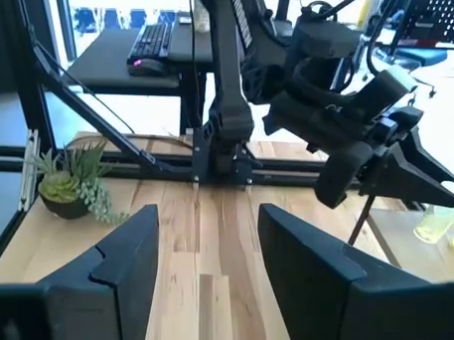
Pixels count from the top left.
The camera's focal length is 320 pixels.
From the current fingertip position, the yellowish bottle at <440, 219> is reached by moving 307 millimeters to the right, 150 millimeters down and 249 millimeters forward.
